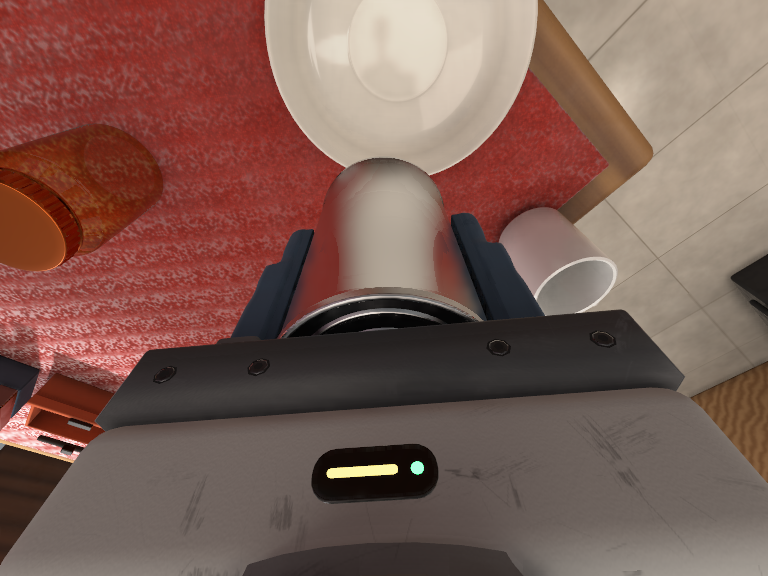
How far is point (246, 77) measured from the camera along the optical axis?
299 millimetres

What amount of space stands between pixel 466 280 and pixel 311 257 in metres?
0.049

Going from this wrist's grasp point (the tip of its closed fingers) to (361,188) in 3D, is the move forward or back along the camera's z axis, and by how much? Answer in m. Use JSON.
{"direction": "back", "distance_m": 0.028}

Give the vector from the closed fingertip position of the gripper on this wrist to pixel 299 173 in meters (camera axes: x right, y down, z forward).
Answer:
(-0.085, -0.093, 0.186)

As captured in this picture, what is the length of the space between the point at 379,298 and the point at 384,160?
4.14 inches

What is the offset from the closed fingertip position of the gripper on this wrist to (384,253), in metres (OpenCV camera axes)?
(0.000, 0.013, -0.071)

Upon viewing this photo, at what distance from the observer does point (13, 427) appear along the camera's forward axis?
0.606 metres

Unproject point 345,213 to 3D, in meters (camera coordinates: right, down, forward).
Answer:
(-0.013, -0.026, 0.119)

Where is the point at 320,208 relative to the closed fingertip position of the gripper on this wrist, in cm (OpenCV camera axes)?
(-6.8, -6.3, 20.8)

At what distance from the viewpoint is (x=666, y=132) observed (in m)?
1.029

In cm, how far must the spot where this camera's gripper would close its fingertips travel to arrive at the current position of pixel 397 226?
5.8

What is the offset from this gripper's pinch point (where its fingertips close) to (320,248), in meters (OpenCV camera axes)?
(-0.020, 0.010, -0.054)

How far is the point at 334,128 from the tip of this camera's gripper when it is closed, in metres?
0.182

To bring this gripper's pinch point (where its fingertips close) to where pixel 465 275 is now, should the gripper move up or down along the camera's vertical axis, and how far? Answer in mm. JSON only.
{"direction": "down", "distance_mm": 19}

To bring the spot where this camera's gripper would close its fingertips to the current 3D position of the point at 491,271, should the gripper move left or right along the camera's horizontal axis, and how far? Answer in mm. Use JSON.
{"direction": "right", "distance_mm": 36}

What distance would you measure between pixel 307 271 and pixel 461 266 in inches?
1.82

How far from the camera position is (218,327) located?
471mm

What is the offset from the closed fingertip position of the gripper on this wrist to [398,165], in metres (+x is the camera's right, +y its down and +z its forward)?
(0.007, -0.033, -0.006)

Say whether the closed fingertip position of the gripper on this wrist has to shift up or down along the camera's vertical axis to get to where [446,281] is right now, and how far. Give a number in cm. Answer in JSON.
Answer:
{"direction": "down", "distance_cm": 2.1}

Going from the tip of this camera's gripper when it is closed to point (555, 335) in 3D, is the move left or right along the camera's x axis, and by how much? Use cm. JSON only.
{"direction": "right", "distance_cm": 3.6}
